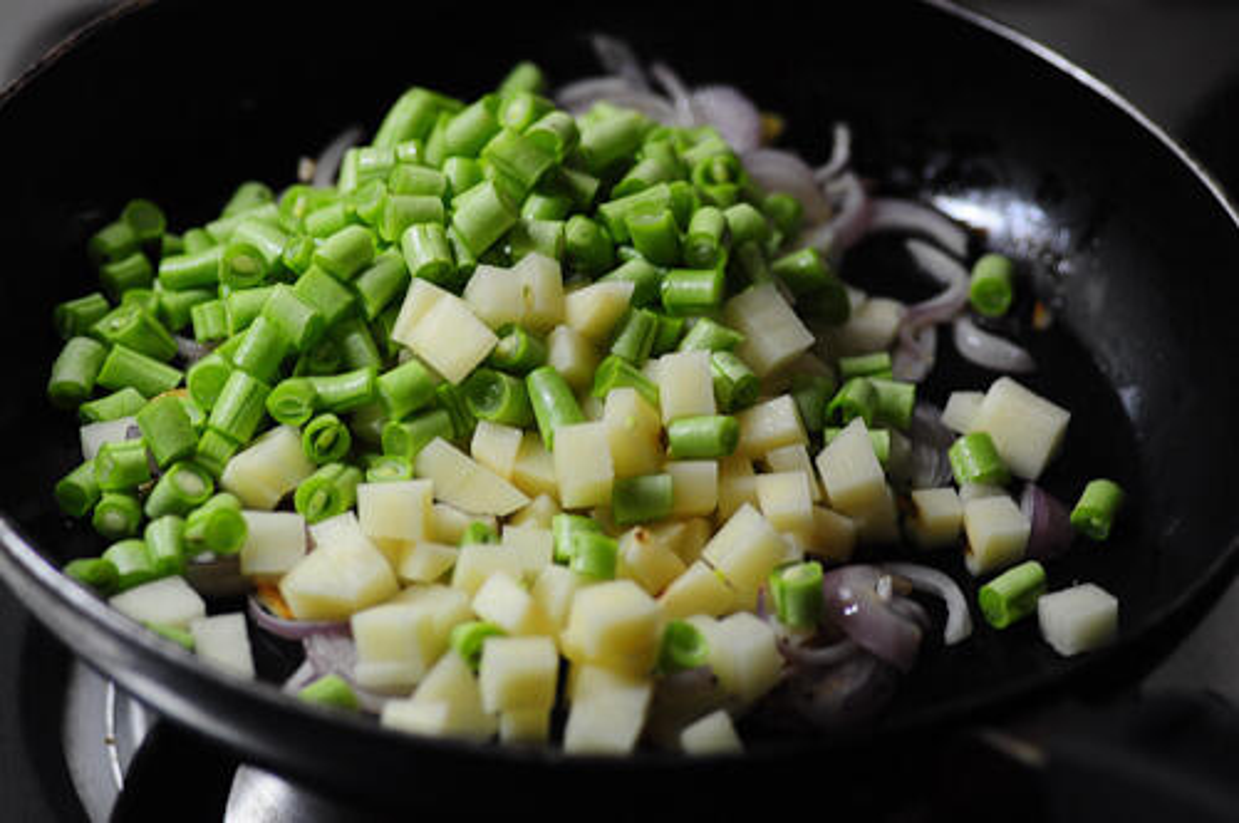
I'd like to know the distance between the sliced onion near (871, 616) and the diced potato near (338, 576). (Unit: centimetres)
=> 8.5 centimetres.
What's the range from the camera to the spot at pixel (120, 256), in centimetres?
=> 36.5 centimetres.
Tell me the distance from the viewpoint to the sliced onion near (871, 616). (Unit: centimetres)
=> 31.4 centimetres.
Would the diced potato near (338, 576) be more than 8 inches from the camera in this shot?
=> Yep.
